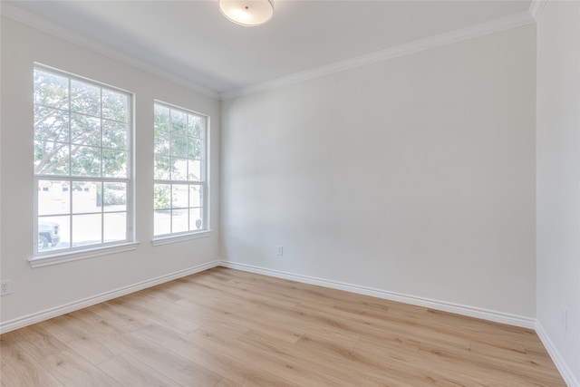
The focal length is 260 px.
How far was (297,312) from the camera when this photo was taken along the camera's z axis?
2.59 meters

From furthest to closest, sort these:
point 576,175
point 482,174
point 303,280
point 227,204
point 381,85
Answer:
point 227,204 → point 303,280 → point 381,85 → point 482,174 → point 576,175

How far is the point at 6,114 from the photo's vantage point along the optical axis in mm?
2188

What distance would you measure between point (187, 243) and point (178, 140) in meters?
1.49

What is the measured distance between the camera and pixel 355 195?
3.09m

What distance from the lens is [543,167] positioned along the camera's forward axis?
210 cm

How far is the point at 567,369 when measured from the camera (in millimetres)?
1629

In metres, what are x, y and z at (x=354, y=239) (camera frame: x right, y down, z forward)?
(0.77, 0.55, 3.11)

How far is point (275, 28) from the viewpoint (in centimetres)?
249

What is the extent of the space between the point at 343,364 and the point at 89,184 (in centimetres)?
299

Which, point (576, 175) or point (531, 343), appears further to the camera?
point (531, 343)

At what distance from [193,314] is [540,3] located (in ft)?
13.1

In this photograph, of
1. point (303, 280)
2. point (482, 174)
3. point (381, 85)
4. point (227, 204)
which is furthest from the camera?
point (227, 204)

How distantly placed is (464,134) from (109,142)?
3765 millimetres

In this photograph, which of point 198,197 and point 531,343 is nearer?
point 531,343

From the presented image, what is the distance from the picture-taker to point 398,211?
2.84 m

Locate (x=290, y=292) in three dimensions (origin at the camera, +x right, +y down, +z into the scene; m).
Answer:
(0.01, 1.19, 3.12)

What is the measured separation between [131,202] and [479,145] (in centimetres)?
381

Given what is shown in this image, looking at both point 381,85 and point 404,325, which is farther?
point 381,85

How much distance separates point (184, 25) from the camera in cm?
247

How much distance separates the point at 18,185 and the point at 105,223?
2.71 feet

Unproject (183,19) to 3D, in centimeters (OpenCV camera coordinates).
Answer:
(-97, -159, 238)

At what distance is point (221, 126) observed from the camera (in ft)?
13.9
